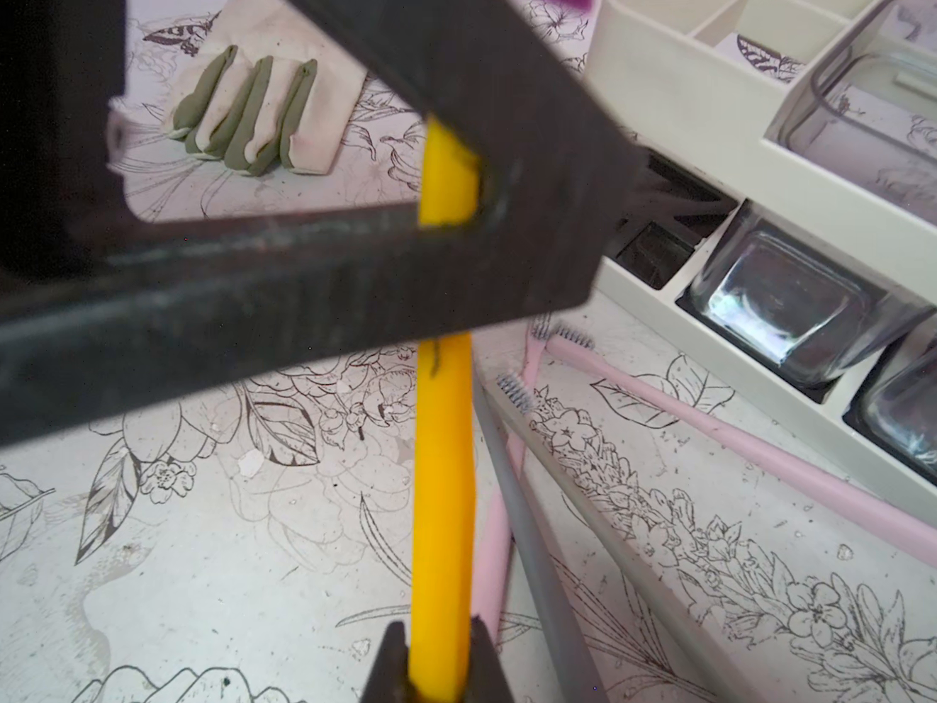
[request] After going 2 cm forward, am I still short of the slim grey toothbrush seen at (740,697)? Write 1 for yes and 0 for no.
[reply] 1
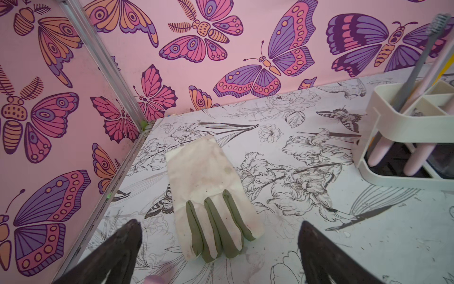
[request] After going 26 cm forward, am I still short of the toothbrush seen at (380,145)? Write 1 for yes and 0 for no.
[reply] 0
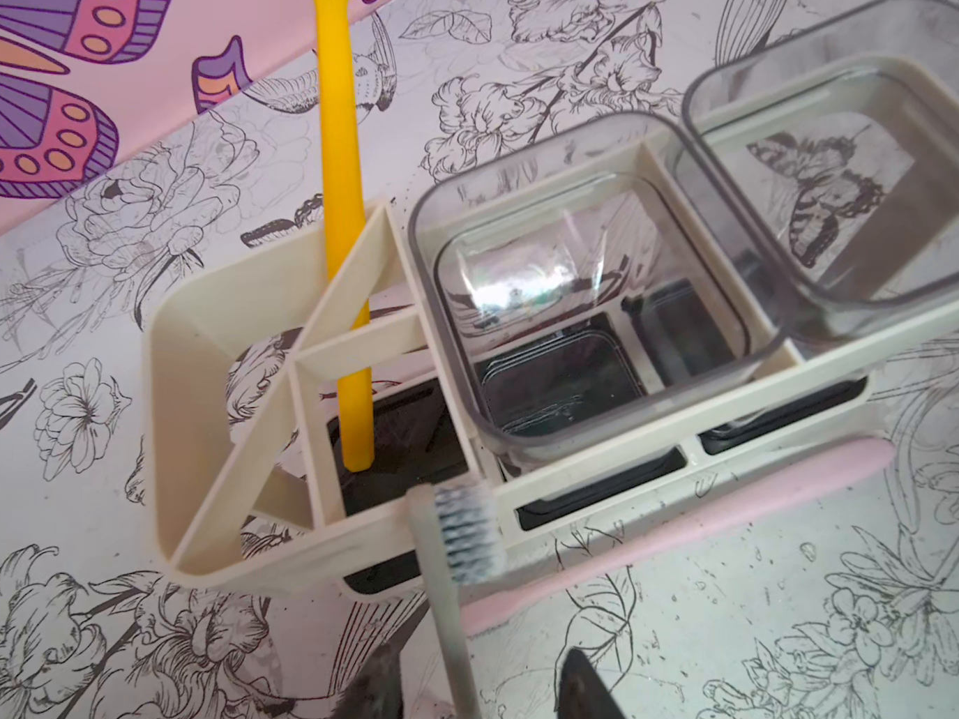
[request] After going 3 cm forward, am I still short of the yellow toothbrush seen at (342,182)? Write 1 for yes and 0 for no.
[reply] 1
